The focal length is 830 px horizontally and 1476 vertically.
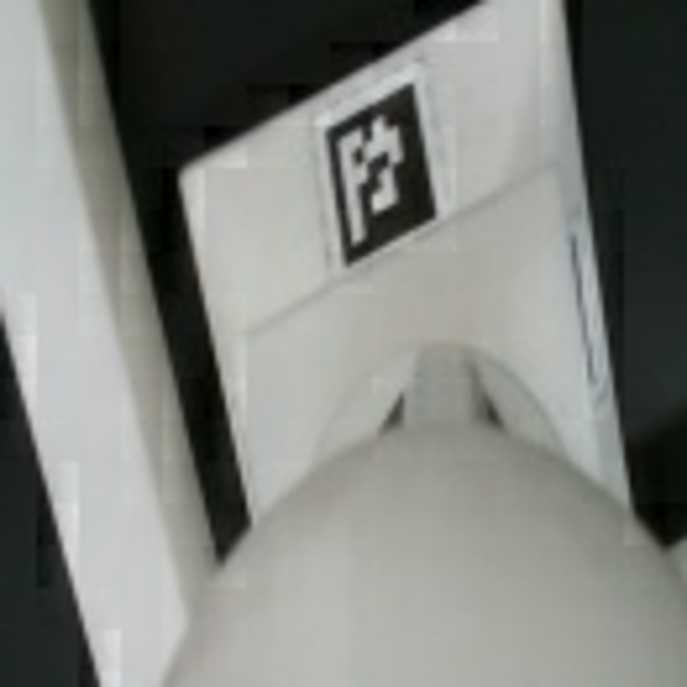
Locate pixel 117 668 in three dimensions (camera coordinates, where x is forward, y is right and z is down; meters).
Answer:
(0.179, -0.048, 0.039)

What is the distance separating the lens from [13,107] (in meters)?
0.164

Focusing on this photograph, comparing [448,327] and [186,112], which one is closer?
[448,327]

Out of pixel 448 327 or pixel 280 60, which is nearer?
pixel 448 327

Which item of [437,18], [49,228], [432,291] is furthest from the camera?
[437,18]

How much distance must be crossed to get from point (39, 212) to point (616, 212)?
12.6cm

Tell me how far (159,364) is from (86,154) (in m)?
0.028

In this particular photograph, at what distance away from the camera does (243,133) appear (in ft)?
0.627

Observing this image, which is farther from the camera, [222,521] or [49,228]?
[222,521]

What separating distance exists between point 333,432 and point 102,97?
7.2cm

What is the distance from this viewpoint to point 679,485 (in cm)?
19.9

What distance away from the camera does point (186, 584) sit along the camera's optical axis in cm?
17.9

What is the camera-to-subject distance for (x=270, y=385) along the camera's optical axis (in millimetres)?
134

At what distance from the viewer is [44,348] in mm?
169

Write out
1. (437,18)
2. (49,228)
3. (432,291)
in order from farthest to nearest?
(437,18) > (49,228) > (432,291)

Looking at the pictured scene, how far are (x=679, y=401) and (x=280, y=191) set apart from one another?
9.9cm

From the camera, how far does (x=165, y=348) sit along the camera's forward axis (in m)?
0.197

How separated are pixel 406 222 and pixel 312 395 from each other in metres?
0.047

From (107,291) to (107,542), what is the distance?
0.099 ft

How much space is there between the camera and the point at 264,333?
0.134 metres

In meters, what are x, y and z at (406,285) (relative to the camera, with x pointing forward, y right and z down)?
(0.132, 0.010, -0.005)

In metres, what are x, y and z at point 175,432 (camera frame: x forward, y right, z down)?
(0.182, -0.037, 0.011)

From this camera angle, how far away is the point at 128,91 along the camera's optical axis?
7.50 inches
